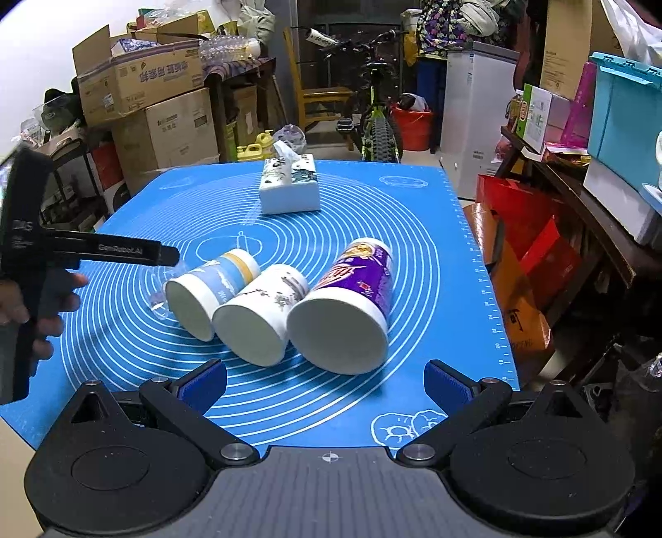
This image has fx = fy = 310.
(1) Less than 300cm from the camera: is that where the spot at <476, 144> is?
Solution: Yes
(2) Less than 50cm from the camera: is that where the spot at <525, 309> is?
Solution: No
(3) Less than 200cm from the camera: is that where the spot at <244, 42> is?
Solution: Yes
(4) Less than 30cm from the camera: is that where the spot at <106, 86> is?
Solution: No
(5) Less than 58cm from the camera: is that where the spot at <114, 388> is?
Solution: Yes
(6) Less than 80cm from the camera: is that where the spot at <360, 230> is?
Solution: Yes
